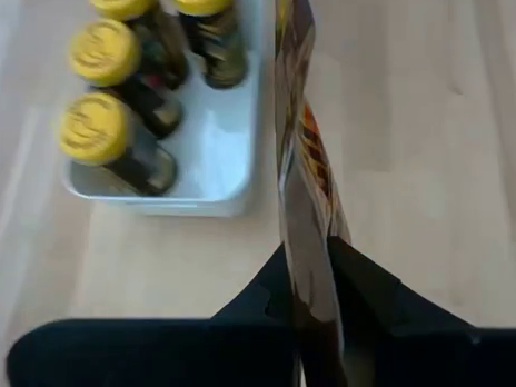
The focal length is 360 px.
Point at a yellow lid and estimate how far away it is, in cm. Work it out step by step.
Position in the image: (106, 46)
Edge pixels: (70, 52), (139, 52)
Apparent size = 139 - 70 = 69 px
Real size ≈ 4.9 cm
Distance = focal length * real size / apparent size = 360 * 4.9 / 69 = 25.6 cm
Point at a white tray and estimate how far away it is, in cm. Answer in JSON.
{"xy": [209, 144], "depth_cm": 34.6}
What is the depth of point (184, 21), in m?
0.281
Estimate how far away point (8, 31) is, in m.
0.414
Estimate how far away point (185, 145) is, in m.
0.347
